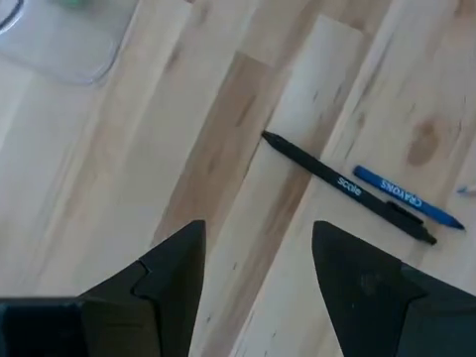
What is the lateral distance, with direction, from the gripper tips to the black pen at pixel <346, 186>, in cm? Just the number. Count right as positive.
Answer: +6.8
Determine if the blue crayon at pixel <408, 196> is positioned left of the end effector.
Answer: no
what is distance of the blue crayon at pixel <408, 196> to the camera
In cm, please. Just the number.
Answer: 22.4
